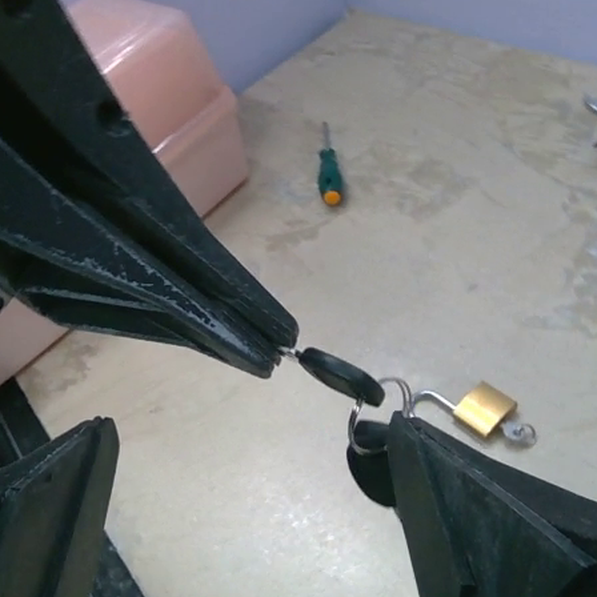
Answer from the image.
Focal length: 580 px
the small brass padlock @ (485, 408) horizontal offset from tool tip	6.6 inches right
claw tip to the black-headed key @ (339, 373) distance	0.9 inches
